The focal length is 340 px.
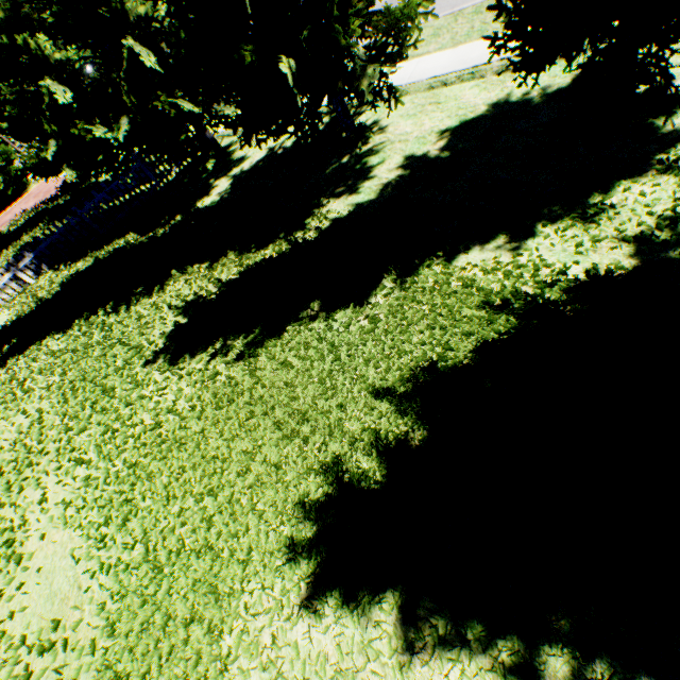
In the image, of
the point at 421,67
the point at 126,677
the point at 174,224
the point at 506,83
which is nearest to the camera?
the point at 126,677

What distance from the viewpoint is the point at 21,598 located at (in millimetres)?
4195

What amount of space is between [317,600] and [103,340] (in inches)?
265

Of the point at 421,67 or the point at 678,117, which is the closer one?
the point at 678,117

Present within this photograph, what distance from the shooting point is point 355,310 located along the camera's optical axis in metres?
4.92

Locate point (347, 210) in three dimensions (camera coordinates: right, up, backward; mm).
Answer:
(163, 2640, -6953)

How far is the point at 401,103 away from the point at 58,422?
28.2ft

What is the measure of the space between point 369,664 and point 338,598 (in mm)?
472

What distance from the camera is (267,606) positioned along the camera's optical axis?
3104 millimetres

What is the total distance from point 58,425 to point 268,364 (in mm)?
4198

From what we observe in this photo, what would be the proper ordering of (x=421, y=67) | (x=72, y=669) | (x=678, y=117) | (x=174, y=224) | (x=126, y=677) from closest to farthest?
(x=126, y=677), (x=72, y=669), (x=678, y=117), (x=421, y=67), (x=174, y=224)

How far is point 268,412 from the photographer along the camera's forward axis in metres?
4.40

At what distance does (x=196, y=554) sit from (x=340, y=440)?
190 cm

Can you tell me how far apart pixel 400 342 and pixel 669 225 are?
11.2 feet

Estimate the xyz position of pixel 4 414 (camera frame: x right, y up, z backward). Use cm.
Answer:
(-669, -149, -679)

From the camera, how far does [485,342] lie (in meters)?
3.78

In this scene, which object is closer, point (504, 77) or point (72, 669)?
point (72, 669)

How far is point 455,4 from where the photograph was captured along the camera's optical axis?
987cm

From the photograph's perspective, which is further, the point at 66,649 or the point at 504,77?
the point at 504,77

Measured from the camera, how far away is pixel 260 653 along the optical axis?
2850 mm

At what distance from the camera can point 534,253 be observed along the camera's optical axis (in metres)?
4.55

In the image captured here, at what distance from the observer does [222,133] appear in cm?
1312

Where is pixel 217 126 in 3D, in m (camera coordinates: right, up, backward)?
(-4.32, 7.50, -11.98)
